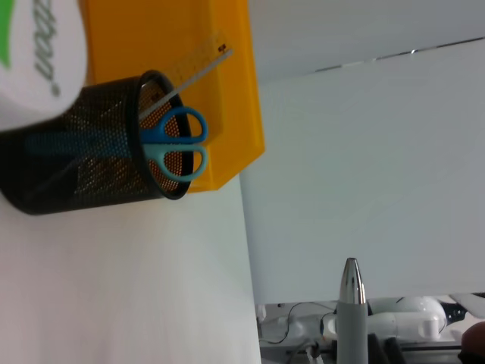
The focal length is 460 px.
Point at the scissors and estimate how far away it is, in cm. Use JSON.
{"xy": [159, 144], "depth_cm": 31.9}
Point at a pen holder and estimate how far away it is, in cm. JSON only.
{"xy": [79, 159], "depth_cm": 27.8}
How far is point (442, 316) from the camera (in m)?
1.786
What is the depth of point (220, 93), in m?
0.360
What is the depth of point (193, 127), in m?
0.368
